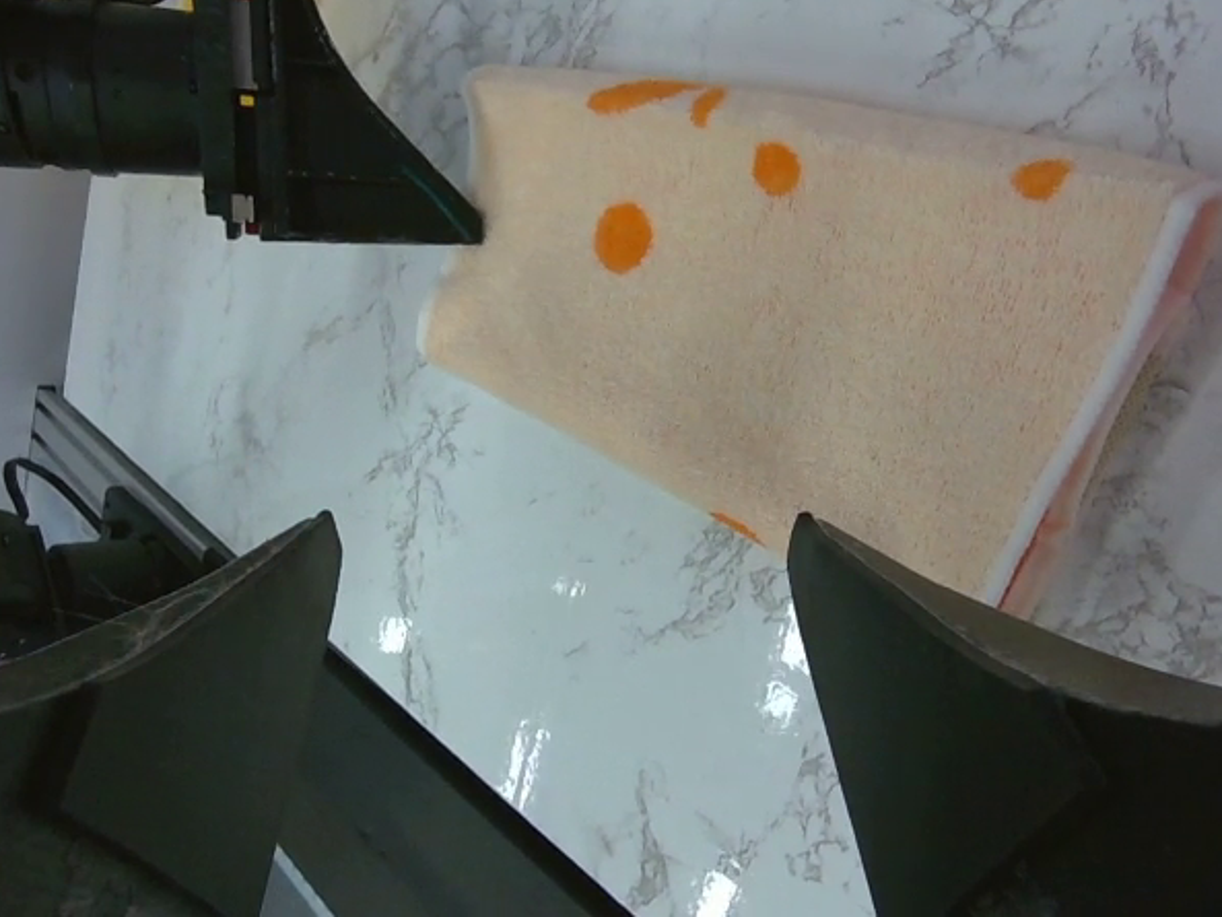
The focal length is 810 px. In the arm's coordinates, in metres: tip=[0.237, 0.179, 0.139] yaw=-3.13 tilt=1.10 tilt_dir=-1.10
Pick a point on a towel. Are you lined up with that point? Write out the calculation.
Towel: at (874, 320)
Spot straight below the gripper: (839, 510)
Error right in the image: about 0.020 m
Error up in the image: about 0.054 m
Image right, in the arm's axes = (cos(yaw), sin(yaw)) = (cos(-3.13), sin(-3.13)) = (-1.000, -0.012)
Image up, in the arm's axes = (-sin(yaw), cos(yaw)) = (0.012, -1.000)
Move = error right * image right + error up * image up = 0.020 * (-1.000, -0.012) + 0.054 * (0.012, -1.000) = (-0.019, -0.054) m
Goal = tip + move = (0.237, 0.179) + (-0.019, -0.054) = (0.218, 0.125) m
Length of the move = sqrt((-0.019)^2 + (-0.054)^2) = 0.057 m
Lined up (within 0.02 m)? 0.057 >= 0.02, so no
